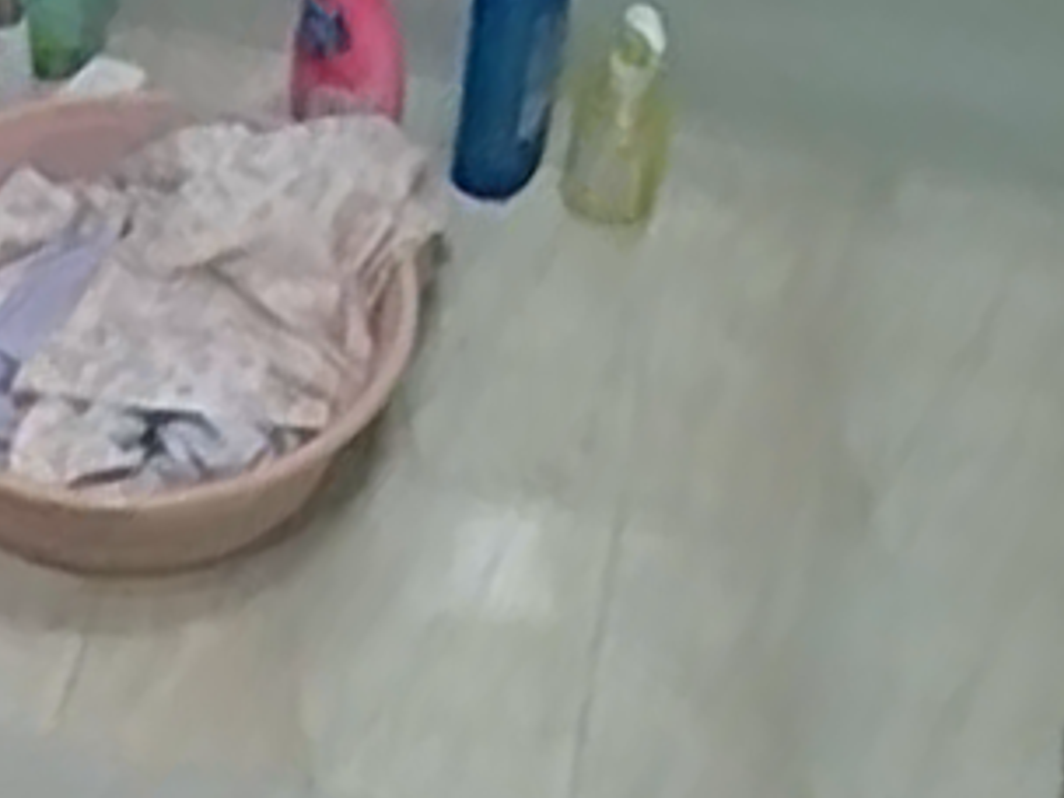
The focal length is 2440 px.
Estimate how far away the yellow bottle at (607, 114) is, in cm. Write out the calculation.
Edge pixels: (636, 3), (606, 226)
Actual size ~ 15.9 cm
Size in the image = sqrt((636 - 606)**2 + (226 - 3)**2) = 225 px
Depth = focal length * actual size / size in the image = 2440 * 15.9 / 225 = 172.4 cm
